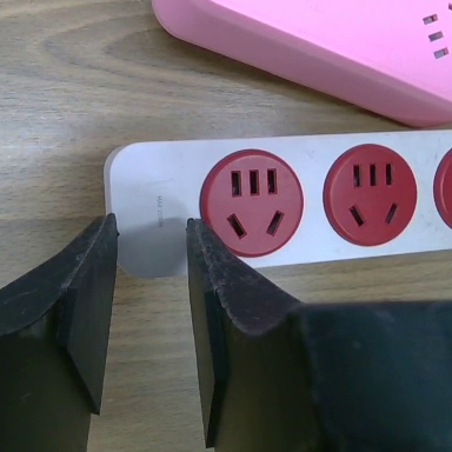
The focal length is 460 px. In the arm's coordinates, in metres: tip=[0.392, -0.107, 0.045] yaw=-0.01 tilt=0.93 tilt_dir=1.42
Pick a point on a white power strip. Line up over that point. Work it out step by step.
White power strip: at (153, 178)
Where the gripper would land: (152, 225)
Error right in the image ≈ 0.001 m
Error up in the image ≈ 0.015 m
Image right, in the arm's axes = (cos(yaw), sin(yaw)) = (cos(-0.01), sin(-0.01)) = (1.000, -0.010)
Image up, in the arm's axes = (-sin(yaw), cos(yaw)) = (0.010, 1.000)
Move = error right * image right + error up * image up = 0.001 * (1.000, -0.010) + 0.015 * (0.010, 1.000) = (0.001, 0.015) m
Goal = tip + move = (0.392, -0.107) + (0.001, 0.015) = (0.393, -0.092) m
Length of the move = sqrt(0.001^2 + 0.015^2) = 0.015 m
Lined up already (within 0.02 m)? 0.015 < 0.02, so yes
